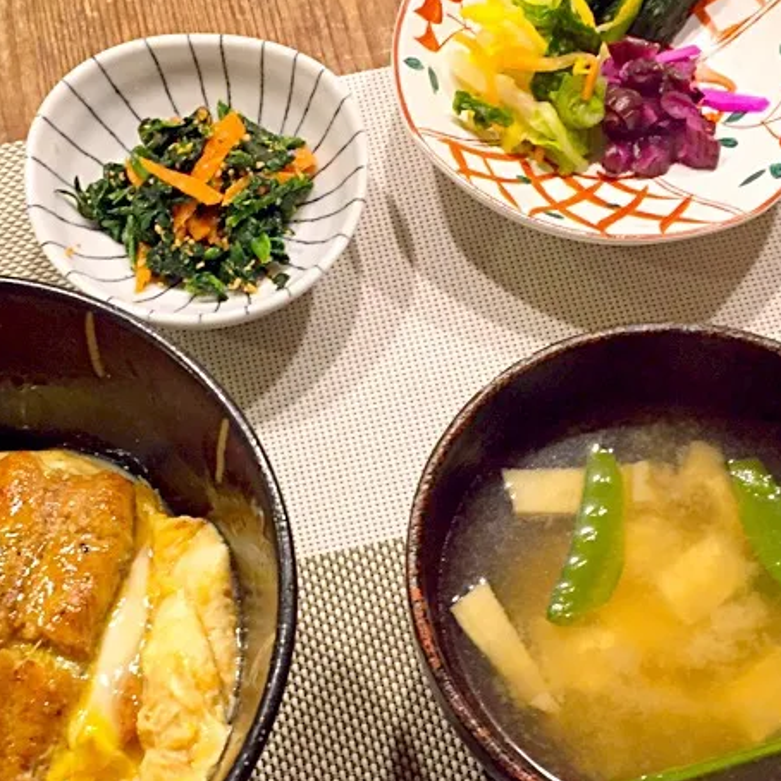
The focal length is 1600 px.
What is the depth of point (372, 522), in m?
0.410
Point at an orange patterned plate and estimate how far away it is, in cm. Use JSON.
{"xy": [730, 26], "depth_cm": 46.8}
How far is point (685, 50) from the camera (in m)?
0.466
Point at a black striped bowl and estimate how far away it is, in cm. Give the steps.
Location: (179, 90)
Edges: (24, 179), (365, 141)
Size in pixels = √((365 − 24)² + (179 − 141)²) = 343 px
Physical size ≈ 9.5 cm
Depth = focal length × physical size ÷ size in pixels = 1600 × 9.5 ÷ 343 = 44.3 cm
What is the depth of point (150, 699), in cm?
33.1
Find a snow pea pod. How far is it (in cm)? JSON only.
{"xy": [742, 756], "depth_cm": 33.4}
